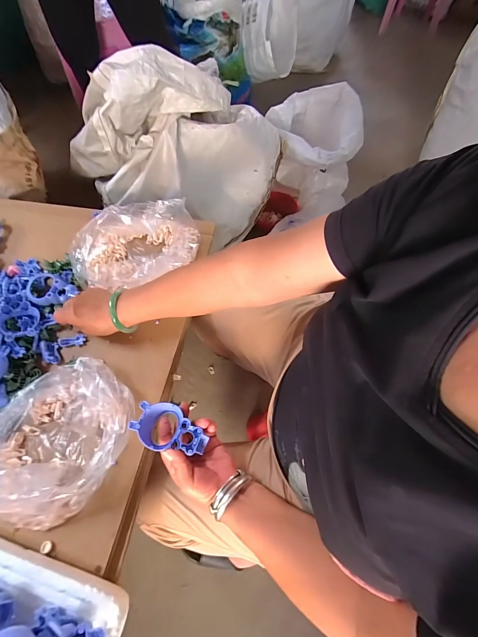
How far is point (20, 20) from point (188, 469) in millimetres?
2523

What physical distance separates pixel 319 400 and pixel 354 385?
4.0 cm

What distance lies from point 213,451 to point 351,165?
51.40 inches

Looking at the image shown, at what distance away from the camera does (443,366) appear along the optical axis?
195 millimetres

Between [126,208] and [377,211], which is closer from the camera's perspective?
[377,211]

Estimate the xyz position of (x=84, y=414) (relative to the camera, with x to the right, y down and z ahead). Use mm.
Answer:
(-221, 139, 422)

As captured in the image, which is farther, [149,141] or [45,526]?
[149,141]

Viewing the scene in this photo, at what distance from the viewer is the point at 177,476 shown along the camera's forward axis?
0.379 metres

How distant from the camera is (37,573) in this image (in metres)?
0.323

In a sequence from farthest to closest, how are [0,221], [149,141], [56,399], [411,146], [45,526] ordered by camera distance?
[411,146]
[149,141]
[0,221]
[56,399]
[45,526]

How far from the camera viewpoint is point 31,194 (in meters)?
0.758

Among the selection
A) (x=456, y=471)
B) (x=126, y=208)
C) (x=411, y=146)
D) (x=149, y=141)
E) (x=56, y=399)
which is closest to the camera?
(x=456, y=471)

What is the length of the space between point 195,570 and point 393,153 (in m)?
1.614

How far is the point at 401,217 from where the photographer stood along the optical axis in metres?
0.224

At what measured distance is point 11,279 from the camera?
538 millimetres

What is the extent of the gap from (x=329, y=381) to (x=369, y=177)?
1.314 meters

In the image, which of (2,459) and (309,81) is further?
(309,81)

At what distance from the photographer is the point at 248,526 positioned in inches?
13.67

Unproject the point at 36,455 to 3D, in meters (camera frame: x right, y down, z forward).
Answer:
(-0.284, 0.192, 0.413)

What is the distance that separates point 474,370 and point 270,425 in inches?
11.81

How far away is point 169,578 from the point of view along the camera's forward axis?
0.686 meters

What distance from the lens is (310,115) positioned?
38.83 inches

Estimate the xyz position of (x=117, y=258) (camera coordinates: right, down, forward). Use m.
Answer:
(-0.234, -0.116, 0.567)
